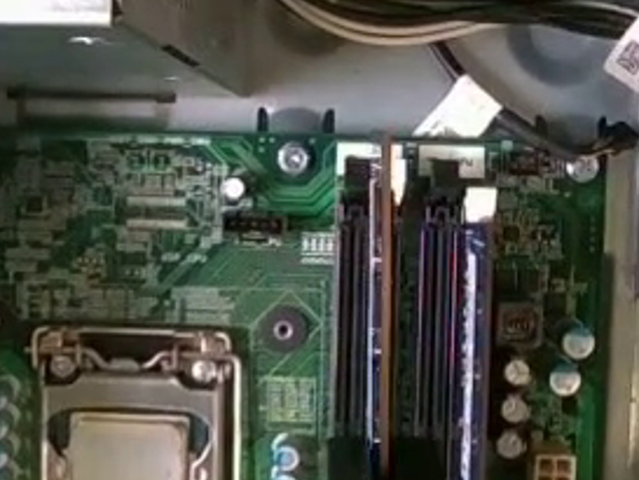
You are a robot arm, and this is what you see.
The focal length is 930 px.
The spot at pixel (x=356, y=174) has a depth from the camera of 8.7 in.
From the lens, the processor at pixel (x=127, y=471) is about 9.3 in away.
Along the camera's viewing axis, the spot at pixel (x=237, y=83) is 8.3 in out.
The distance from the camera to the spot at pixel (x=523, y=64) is 9.5 in.
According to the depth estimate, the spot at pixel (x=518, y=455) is 9.1 in from the camera.
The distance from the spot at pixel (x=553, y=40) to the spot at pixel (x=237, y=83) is 3.4 in.
